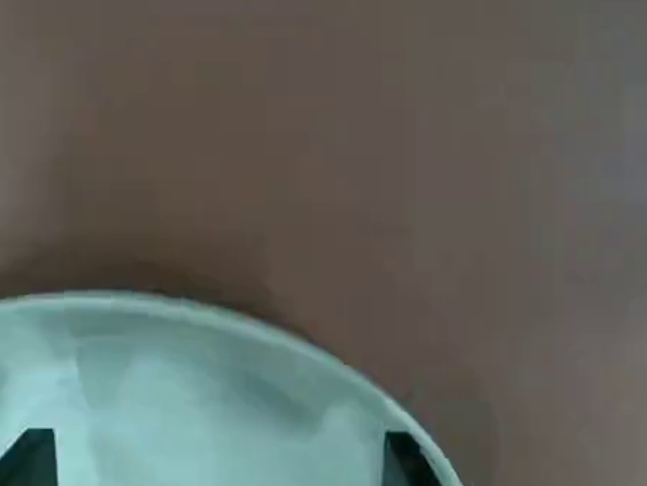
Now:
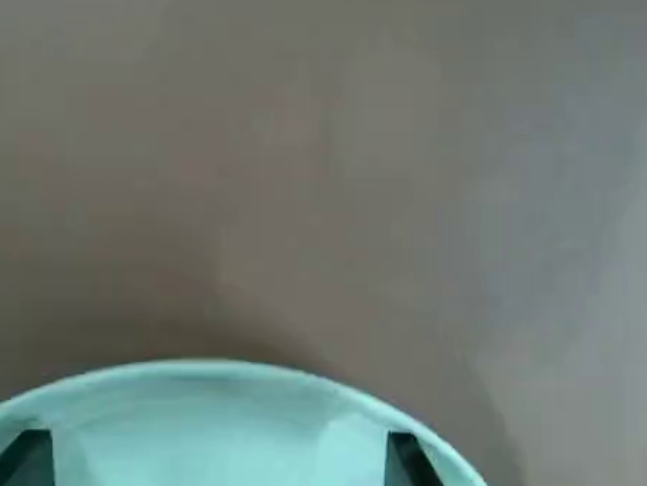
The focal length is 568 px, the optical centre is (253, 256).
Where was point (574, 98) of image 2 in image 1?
out of view
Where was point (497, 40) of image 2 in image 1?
out of view
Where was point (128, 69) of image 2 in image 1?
out of view
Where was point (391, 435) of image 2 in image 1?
on the gripper
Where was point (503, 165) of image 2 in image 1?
out of view
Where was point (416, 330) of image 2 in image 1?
out of view
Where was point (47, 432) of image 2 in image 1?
on the gripper
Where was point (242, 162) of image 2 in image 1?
out of view
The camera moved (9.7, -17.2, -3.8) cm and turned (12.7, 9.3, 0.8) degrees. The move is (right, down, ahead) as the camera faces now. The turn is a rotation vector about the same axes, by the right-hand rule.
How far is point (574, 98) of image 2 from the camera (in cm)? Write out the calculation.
Same point in image 1: out of view, so can't triangulate
Depth by eye ≈ 14.9 cm
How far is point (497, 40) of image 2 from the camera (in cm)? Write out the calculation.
Same point in image 1: out of view, so can't triangulate
Depth by eye ≈ 14.2 cm
